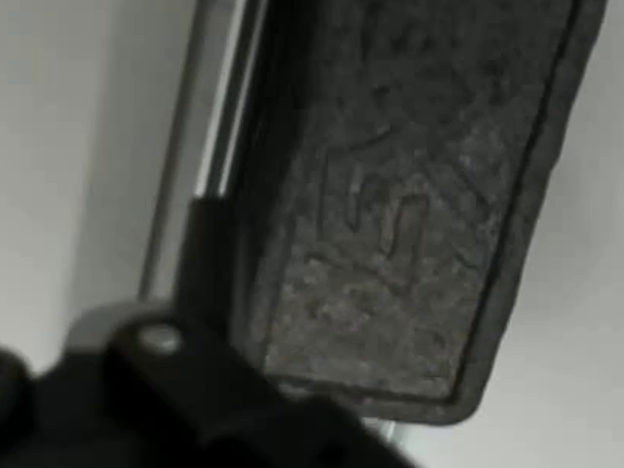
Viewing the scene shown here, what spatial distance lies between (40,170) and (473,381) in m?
0.151

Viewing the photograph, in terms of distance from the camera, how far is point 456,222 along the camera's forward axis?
0.204m

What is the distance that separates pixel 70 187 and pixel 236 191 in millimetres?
118

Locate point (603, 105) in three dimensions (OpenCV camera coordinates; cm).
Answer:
(6.1, -2.7, 23.7)

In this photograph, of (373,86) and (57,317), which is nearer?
(373,86)

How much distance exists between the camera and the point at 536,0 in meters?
0.188

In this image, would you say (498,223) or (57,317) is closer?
(498,223)

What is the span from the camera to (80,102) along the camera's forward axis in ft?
0.988

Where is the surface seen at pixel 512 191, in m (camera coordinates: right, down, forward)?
(0.036, -0.008, 0.203)

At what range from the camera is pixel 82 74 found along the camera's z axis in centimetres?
29.8

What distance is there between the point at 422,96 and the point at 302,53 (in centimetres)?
2.2

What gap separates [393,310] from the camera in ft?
0.690

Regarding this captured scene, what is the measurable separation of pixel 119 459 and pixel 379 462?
0.108ft

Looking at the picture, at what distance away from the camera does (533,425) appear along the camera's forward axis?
0.268 m

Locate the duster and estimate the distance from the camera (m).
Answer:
[466,60], 0.191 m

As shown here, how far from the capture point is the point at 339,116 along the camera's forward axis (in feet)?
0.633

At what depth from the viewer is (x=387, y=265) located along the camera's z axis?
0.206 meters
